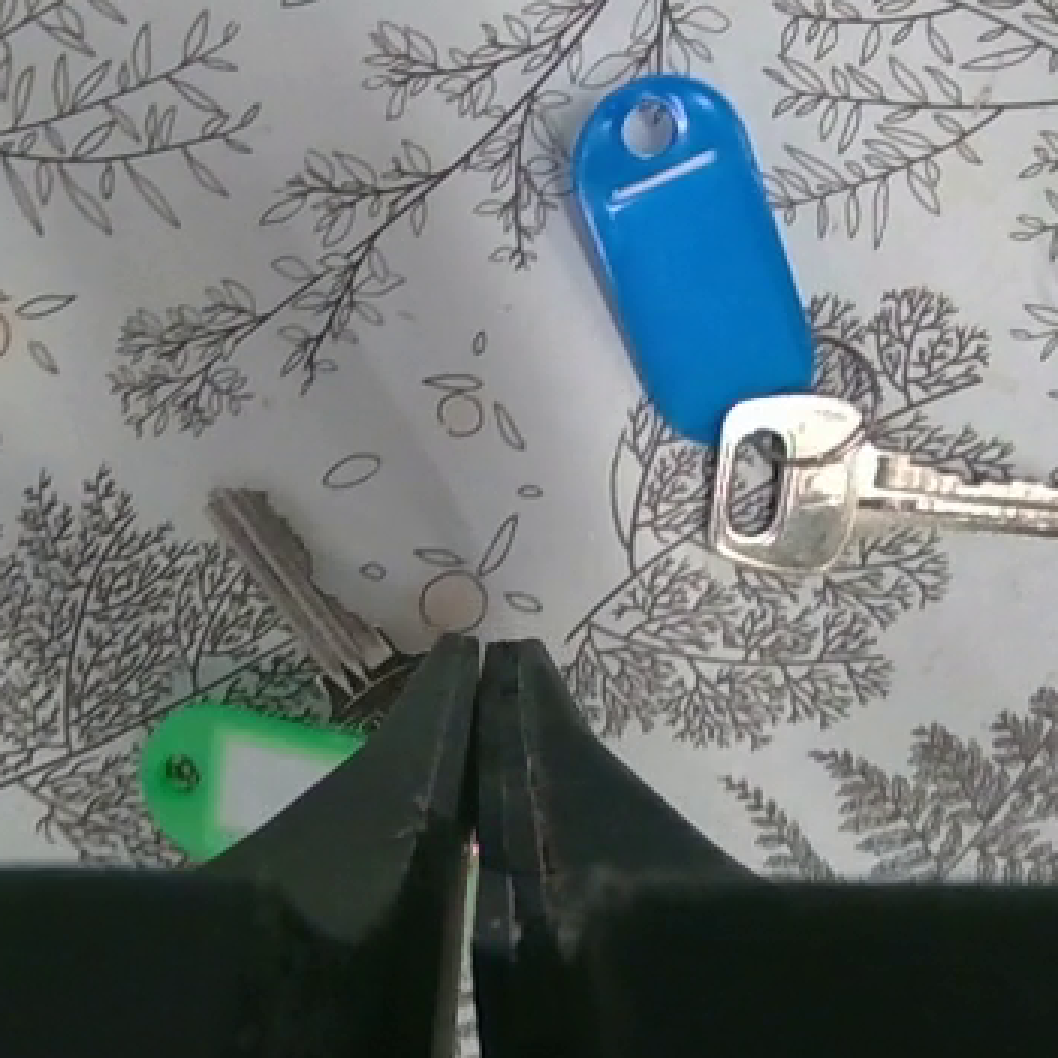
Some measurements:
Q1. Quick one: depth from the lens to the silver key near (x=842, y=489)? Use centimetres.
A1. 15.7 centimetres

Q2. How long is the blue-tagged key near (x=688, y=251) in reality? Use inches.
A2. 1.6 inches

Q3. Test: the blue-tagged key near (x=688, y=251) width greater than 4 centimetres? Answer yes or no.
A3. No

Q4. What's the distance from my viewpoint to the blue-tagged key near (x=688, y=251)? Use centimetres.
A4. 14.4 centimetres

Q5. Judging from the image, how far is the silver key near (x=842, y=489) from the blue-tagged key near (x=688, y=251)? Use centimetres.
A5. 3.9 centimetres

